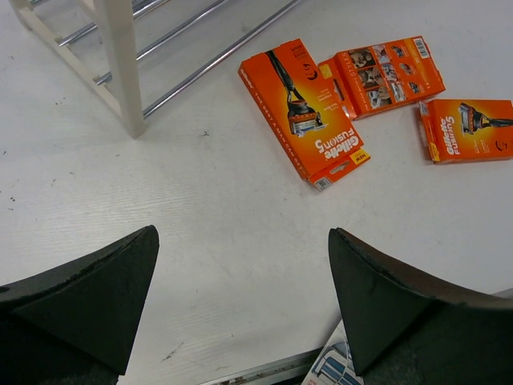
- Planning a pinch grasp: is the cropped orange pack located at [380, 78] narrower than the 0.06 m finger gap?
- No
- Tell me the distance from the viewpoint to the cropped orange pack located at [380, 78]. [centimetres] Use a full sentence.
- The range from the camera to the cropped orange pack located at [380, 78] is 46.2 cm.
